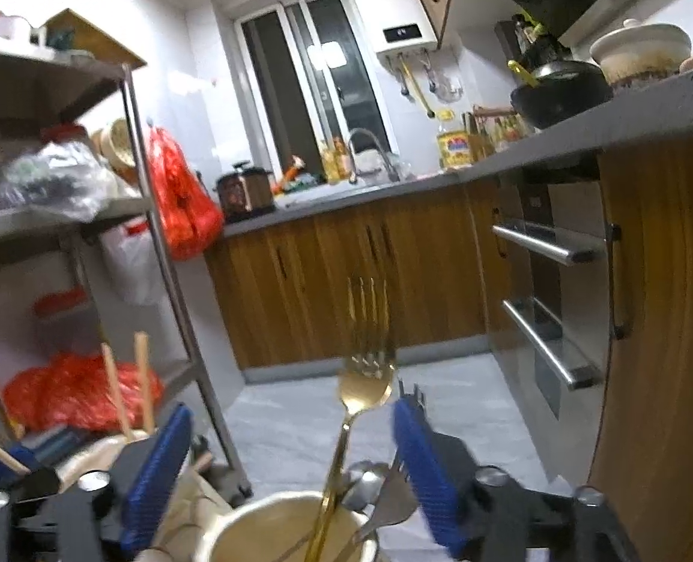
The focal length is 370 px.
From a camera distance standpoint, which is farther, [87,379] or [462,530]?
[87,379]

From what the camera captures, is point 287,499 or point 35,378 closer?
point 287,499

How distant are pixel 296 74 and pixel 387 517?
7.819 ft

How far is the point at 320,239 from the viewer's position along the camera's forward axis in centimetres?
154.0

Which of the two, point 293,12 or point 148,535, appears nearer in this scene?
point 148,535

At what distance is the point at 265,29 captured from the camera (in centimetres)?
199.1

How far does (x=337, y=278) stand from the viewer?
1.567 meters

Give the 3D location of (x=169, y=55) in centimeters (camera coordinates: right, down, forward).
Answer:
(-90.1, -126.7, 158.1)

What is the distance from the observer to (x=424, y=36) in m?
1.619

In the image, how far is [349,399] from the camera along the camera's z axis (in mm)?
163

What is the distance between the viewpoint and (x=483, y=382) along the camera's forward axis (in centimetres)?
132.7

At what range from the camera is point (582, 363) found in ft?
1.776

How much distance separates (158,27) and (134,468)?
2240mm

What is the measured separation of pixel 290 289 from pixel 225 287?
0.316 metres

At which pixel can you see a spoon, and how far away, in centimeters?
(363, 487), 14.7 centimeters

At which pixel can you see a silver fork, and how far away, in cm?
(393,496), 12.8 cm

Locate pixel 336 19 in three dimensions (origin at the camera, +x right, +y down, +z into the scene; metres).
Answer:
(0.002, -1.665, 1.927)

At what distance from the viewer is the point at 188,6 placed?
174.7 cm

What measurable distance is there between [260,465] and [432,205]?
116.1cm

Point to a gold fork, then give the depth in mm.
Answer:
(363, 391), 164 mm
